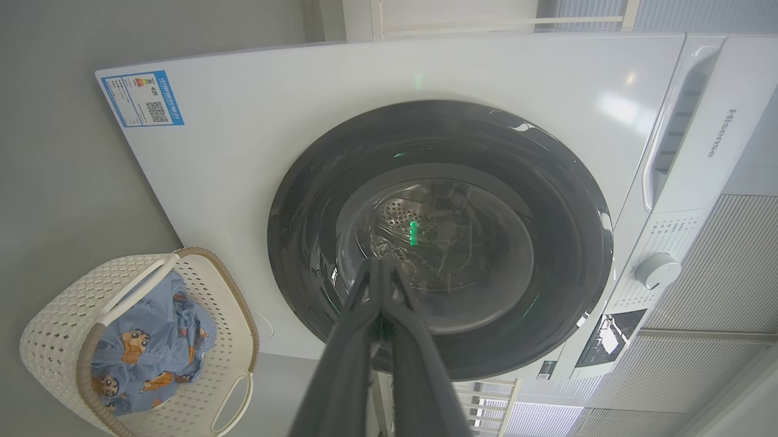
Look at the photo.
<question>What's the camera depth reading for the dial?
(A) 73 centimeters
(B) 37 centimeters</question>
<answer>B</answer>
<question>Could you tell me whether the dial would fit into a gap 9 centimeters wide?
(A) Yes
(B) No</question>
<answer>A</answer>
